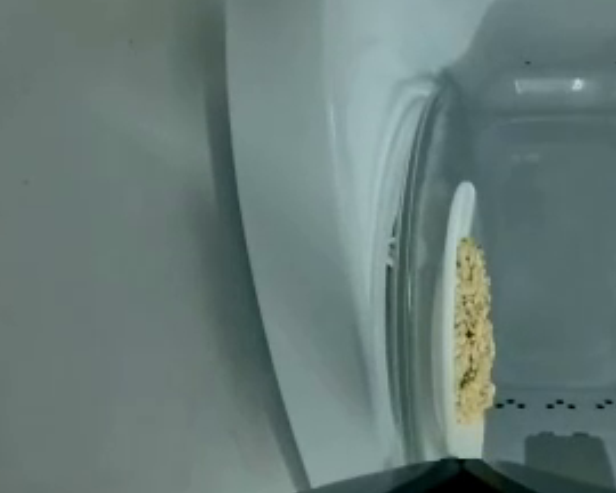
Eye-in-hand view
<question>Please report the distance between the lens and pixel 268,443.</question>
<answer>approximately 0.118 m</answer>
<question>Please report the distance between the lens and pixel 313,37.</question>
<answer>approximately 0.078 m</answer>
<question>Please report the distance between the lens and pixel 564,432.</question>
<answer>approximately 0.216 m</answer>
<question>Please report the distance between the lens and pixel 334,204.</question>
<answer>approximately 0.086 m</answer>
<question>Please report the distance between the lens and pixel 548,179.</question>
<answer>approximately 0.240 m</answer>
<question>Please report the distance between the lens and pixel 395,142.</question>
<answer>approximately 0.119 m</answer>
